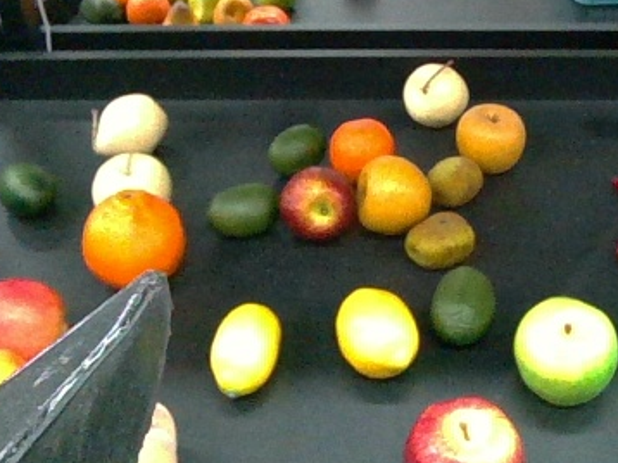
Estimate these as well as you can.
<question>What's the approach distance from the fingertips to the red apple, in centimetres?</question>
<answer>It's 21.1 centimetres.</answer>
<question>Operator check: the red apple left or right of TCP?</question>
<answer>The answer is right.</answer>
